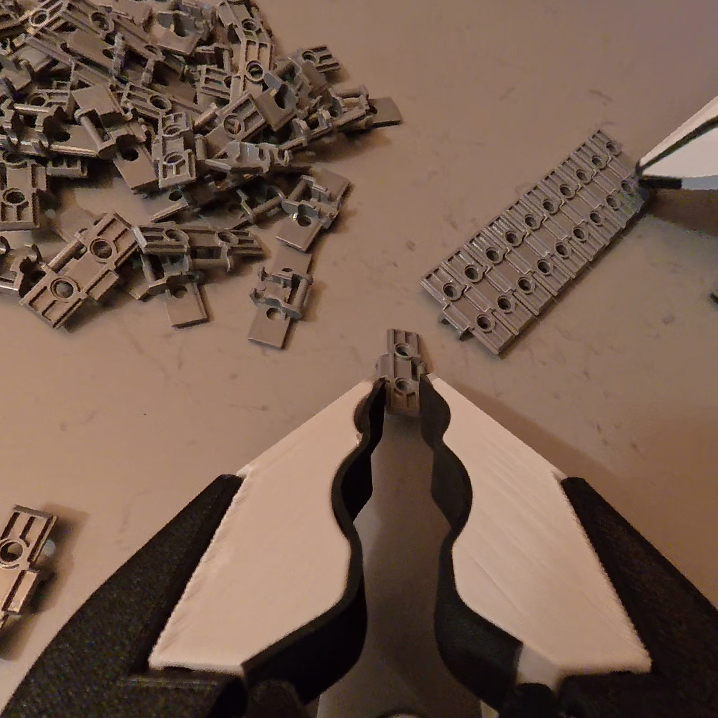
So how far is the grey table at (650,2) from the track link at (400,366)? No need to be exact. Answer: Around 10 inches.
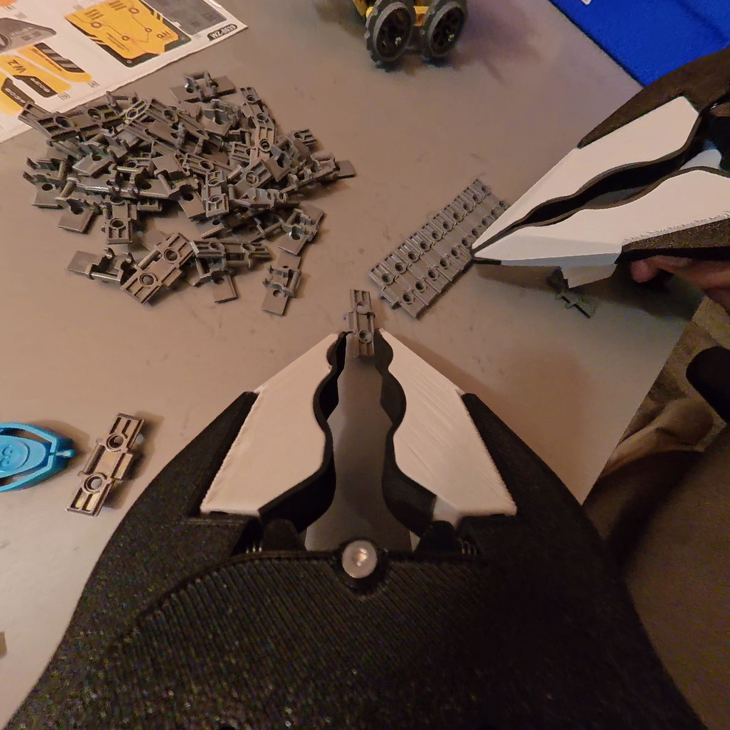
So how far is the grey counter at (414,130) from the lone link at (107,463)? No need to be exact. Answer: Around 11 inches.
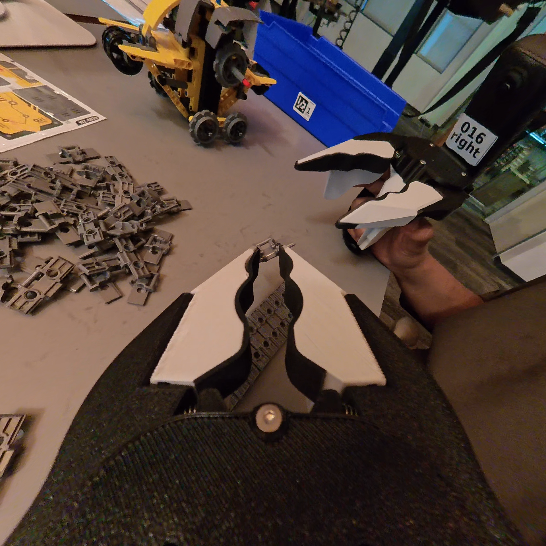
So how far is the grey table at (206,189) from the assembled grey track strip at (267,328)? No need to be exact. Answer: Around 7 inches.
